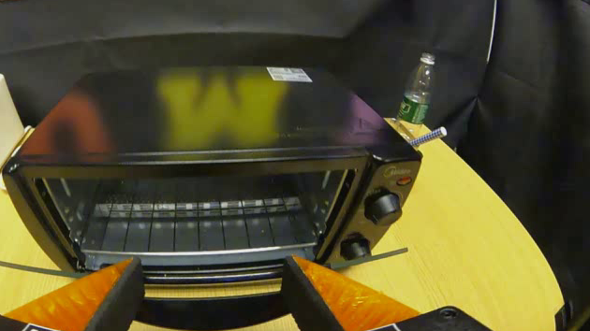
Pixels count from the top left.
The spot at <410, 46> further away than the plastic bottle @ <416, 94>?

Yep.

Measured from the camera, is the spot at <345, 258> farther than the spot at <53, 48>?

Nope.

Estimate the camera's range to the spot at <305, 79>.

~0.326 meters.

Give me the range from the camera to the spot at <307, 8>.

~0.603 meters.

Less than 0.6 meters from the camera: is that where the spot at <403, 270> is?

Yep.

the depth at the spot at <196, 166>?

~0.176 meters.

